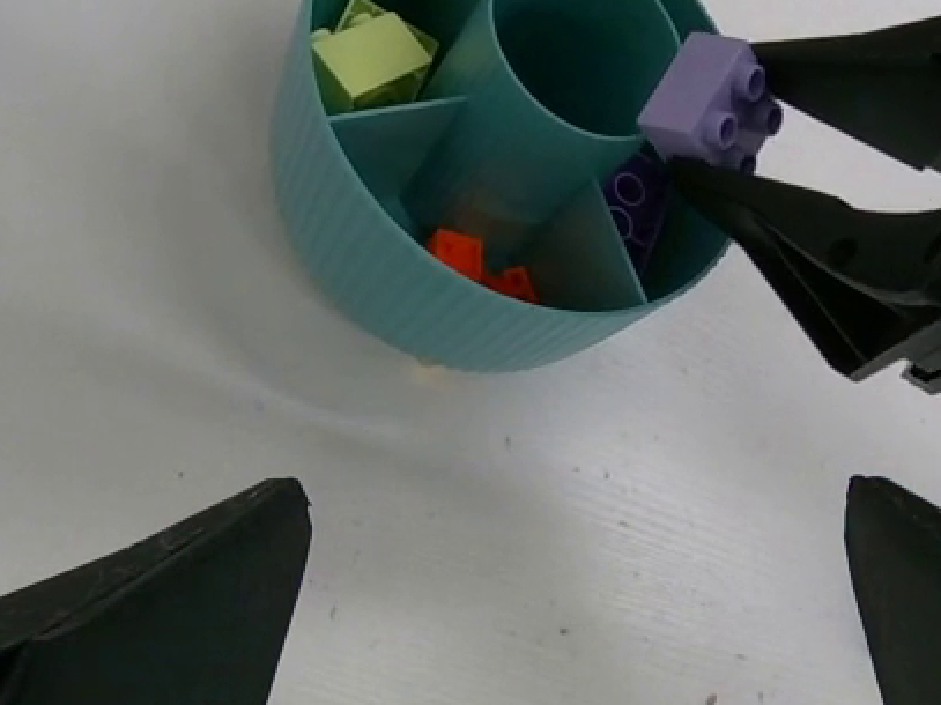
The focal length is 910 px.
Input: Assuming the dark purple lego at 636,188 stays put, should the round teal dish at 556,15 be carried down or up in the picture to reach it?
Output: down
Input: Which side of the image would the round teal dish at 556,15 move toward on its way to the lilac brick at 715,114, the left or the right?
Output: right
Input: Does the claw lie to the right of the dark purple lego at 636,188 here? True or false?
Output: false
Input: Is a 4 in forward movement of the gripper going to undershoot the dark purple lego at 636,188 with the fingertips? True or false?
Output: true
Input: moving the gripper 9 in forward: do the fingertips end up short of the lilac brick at 715,114? True or false?
Output: false
